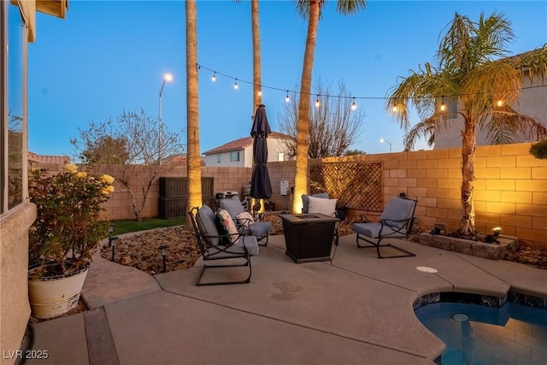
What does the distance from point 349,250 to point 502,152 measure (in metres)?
3.22

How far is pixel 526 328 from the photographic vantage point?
279 centimetres

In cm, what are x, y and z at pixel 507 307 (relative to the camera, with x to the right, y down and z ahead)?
(267, 143, 319)

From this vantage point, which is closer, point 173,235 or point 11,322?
point 11,322

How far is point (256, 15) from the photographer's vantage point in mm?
8445

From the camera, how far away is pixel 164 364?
191cm

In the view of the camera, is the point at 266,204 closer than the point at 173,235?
No

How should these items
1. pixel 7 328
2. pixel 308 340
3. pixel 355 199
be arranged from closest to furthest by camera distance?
pixel 7 328
pixel 308 340
pixel 355 199

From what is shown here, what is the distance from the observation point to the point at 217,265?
388 cm

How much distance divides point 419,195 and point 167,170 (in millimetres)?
7113

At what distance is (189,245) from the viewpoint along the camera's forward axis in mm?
5012

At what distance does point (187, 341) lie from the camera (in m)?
2.17

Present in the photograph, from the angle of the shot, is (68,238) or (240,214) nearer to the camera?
(68,238)

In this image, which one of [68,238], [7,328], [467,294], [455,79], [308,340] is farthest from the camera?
[455,79]

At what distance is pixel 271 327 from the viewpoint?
2361mm

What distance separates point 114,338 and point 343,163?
22.4 ft

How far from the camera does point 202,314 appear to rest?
2.59m

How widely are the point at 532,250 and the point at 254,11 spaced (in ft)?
28.8

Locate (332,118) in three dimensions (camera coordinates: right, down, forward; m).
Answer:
(2.48, -2.68, 11.67)

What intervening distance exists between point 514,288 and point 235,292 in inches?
128

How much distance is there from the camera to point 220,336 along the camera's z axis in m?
2.24

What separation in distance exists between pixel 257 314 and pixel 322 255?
188 centimetres

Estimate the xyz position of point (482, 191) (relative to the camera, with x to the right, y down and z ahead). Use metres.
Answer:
(3.88, 0.16, 5.20)
